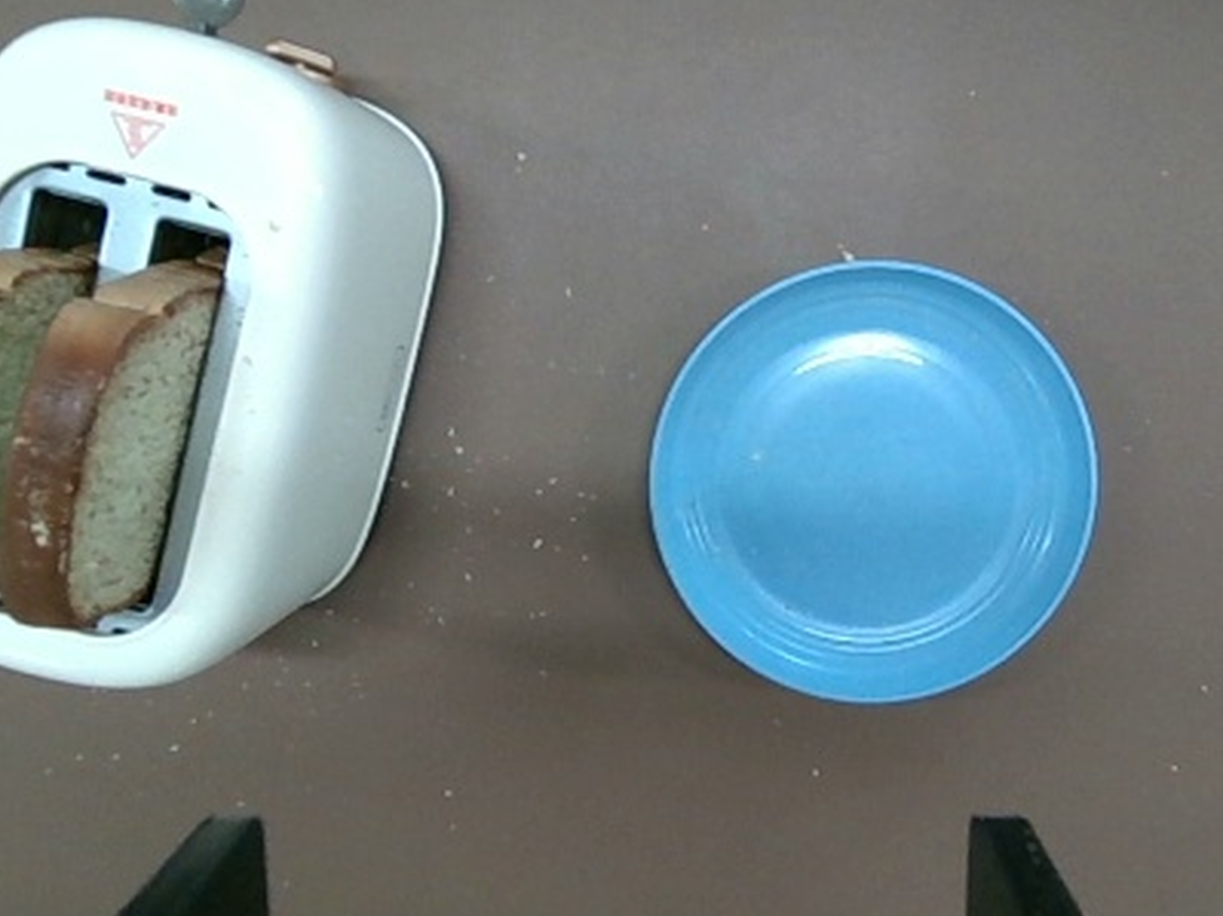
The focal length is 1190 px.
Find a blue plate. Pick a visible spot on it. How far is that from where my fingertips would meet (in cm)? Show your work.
Where the fingertips would meet: pixel (622, 842), depth ≈ 16.4 cm
Blue plate: pixel (875, 448), depth ≈ 53.9 cm
Ahead = object depth − fingertip depth = 53.9 − 16.4 = 37.5 cm
Right of the fingertips ≈ 9.1 cm
Down from the fingertips ≈ -3.7 cm
Distance = √(ahead² + right² + down²) = √(37.5² + 9.1² + (-3.7)²) = 38.8 cm
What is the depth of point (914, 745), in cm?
55.8
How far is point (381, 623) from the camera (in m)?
0.553
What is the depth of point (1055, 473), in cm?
53.0
